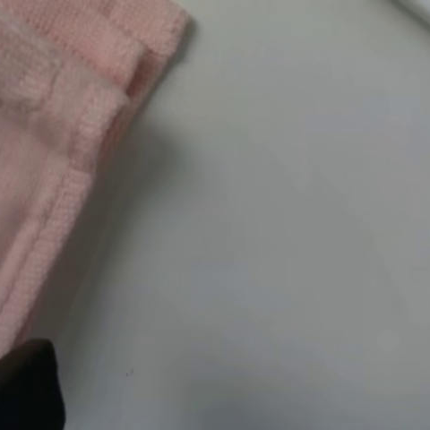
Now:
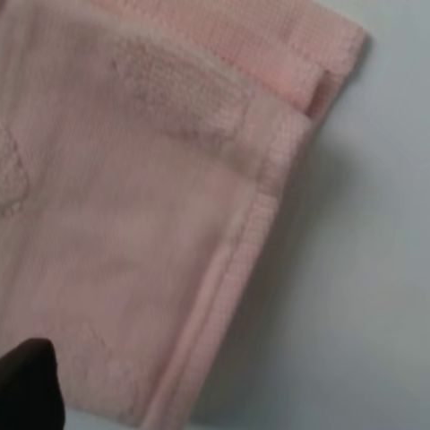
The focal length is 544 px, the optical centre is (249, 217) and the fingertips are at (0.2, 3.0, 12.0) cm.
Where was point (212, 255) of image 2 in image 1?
[17, 232]
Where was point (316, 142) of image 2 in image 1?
[139, 123]
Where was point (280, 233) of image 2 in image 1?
[101, 218]
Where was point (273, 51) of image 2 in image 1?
[91, 23]
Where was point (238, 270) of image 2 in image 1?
[45, 248]
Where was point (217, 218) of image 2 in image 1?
[23, 192]
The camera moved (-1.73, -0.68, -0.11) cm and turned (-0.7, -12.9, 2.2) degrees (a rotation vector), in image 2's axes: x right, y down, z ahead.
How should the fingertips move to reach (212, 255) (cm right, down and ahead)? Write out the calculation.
Match in image 1: (17, 232)
Lens distortion: small
With the camera's turn undone = (17, 232) rotated by (0.7, 12.9, -2.2) degrees = (152, 231)
Shift in x = 152 - 212 = -60 px
Pixels from centre = 152 - 249 = -97 px
Depth = (focal length * move right - pixels from centre * move ahead) / shift = (544 * (-1.73) - (-97) * (-0.11)) / (-60) = (-941.12 - 10.67) / (-60) = -951.79 / (-60) = 15.9 cm
Right of the camera = (x - centre x) * depth / focal length = (212 - 249) * 15.9 / 544 = -1.1 cm
Down from the camera = (y - centre y) * depth / focal length = (255 - 217) * 15.9 / 544 = 1.1 cm
Offset = (right, down, depth) - fingertips = (-1.1, 1.1, 15.9) - (0.2, 3.0, 12.0) = (-1.3, -1.9, 3.9) cm
Between the fingers? no
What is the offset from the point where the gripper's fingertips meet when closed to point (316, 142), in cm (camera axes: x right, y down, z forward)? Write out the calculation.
Match in image 1: (139, 123)
Lens distortion: small
With the camera's turn undone = (139, 123) rotated by (0.7, 12.9, -2.2) degrees = (259, 120)
Shift in x = 259 - 316 = -57 px
Pixels from centre = 259 - 249 = 10 px
Depth = (focal length * move right - pixels from centre * move ahead) / shift = (544 * (-1.73) - 10 * (-0.11)) / (-57) = (-941.12 - (-1.1)) / (-57) = -940.02 / (-57) = 16.5 cm
Right of the camera = (x - centre x) * depth / focal length = (316 - 249) * 16.5 / 544 = 2.0 cm
Down from the camera = (y - centre y) * depth / focal length = (142 - 217) * 16.5 / 544 = -2.3 cm
Offset = (right, down, depth) - fingertips = (2.0, -2.3, 16.5) - (0.2, 3.0, 12.0) = (1.8, -5.3, 4.5) cm
Between the fingers? no
